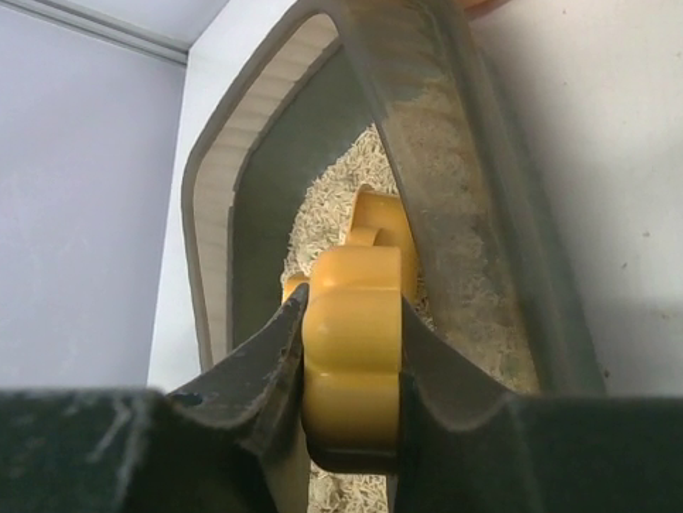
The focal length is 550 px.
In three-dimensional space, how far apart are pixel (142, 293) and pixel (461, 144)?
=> About 0.724 metres, straight-line.
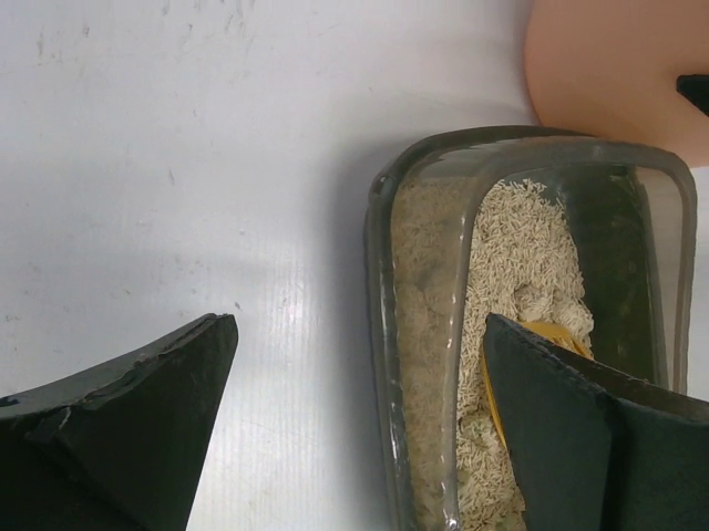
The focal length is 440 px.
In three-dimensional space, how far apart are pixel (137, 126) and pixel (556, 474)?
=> About 0.277 metres, straight-line.
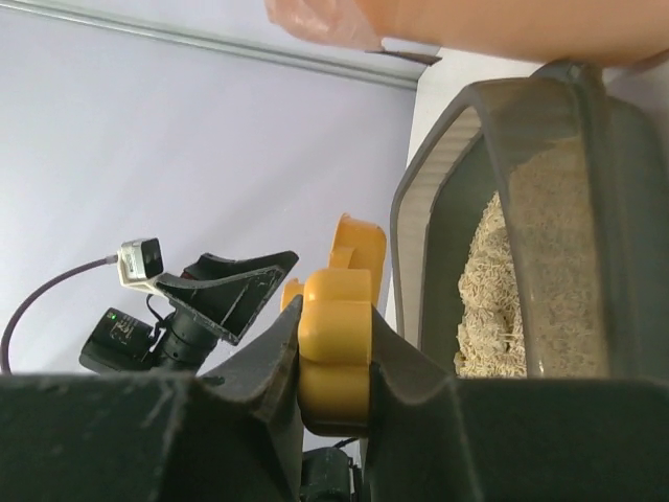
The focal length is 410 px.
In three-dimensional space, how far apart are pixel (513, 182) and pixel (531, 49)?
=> About 0.090 metres, straight-line.
